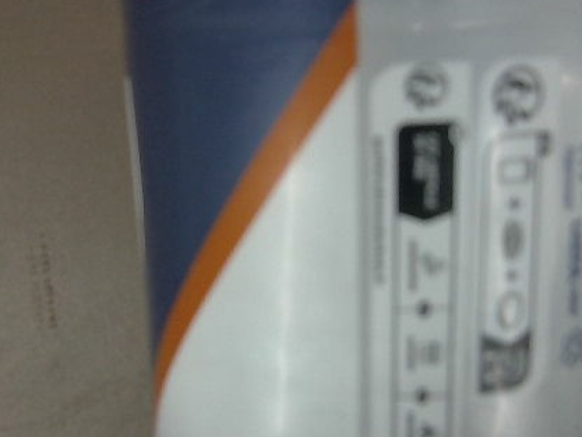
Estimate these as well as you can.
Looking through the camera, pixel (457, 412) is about three inches away.
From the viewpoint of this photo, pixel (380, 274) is three inches away.
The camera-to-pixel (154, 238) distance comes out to three inches.
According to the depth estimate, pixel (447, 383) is three inches from the camera.
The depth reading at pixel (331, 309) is three inches.
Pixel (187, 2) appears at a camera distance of three inches.
